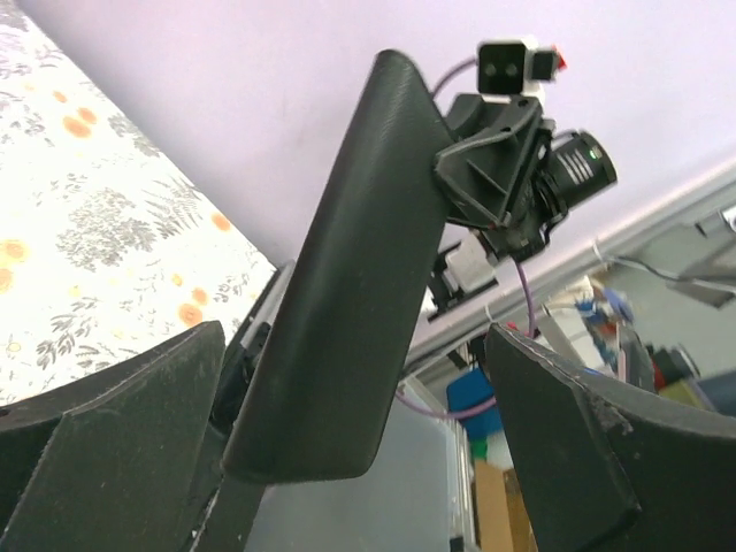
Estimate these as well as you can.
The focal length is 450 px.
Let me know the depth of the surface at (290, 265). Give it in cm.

84.0 cm

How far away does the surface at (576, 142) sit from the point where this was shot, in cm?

38.2 cm

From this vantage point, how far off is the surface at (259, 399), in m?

0.190 m

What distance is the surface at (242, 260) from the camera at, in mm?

741 mm

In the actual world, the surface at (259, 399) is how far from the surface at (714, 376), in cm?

279.7 cm

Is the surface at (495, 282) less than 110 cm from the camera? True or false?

true

